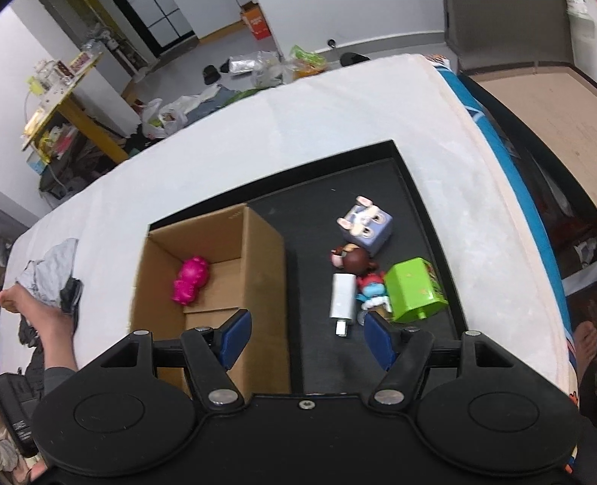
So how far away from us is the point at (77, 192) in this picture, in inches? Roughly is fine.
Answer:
Looks like 48 inches.
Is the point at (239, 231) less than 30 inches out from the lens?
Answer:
yes
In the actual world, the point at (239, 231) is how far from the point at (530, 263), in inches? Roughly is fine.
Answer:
Around 13 inches.
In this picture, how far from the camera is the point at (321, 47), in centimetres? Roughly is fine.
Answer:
Close to 123 centimetres.
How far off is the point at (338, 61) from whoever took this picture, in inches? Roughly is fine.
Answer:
About 49 inches.
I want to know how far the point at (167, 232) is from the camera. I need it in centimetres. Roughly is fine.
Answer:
Close to 31 centimetres.
